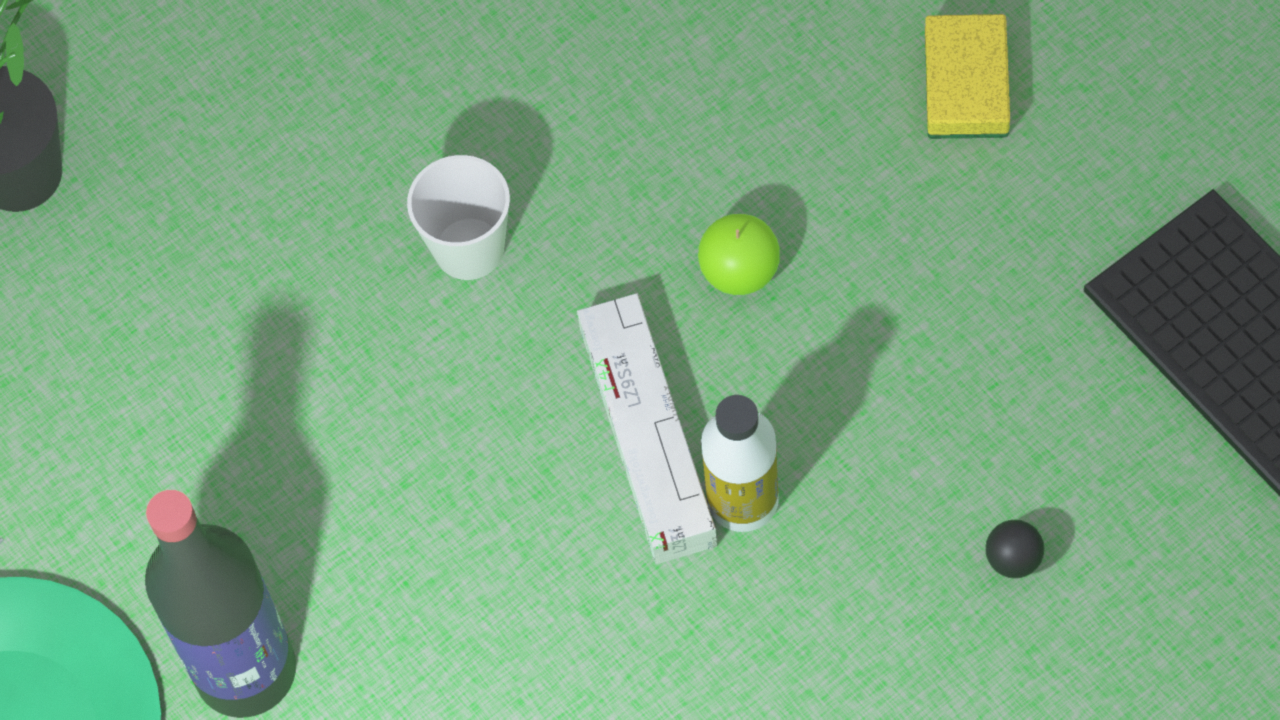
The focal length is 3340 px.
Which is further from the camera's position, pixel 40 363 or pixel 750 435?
pixel 40 363

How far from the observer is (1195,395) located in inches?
97.58

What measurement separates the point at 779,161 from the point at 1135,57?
0.960 ft

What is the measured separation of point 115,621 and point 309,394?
232 mm

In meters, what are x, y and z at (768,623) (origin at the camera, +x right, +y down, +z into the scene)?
(0.094, 0.192, 2.436)

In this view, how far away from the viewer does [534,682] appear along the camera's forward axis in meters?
2.43

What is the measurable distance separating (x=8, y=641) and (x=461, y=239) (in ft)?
1.51

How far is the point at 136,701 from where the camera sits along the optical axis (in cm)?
242.0

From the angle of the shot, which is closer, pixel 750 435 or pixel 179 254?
pixel 750 435

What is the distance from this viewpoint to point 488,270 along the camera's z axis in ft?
8.41

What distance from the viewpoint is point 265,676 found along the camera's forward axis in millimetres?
2378

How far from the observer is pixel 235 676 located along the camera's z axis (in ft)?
7.71

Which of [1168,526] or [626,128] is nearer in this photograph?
[1168,526]

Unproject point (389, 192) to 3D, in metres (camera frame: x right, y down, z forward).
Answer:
(-0.195, -0.131, 2.606)

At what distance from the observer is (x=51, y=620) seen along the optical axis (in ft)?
8.05

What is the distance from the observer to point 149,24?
268.3 centimetres

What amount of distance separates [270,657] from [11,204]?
46.6cm

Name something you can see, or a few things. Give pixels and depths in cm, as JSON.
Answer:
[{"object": "bottle", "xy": [740, 465], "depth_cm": 236.5}]
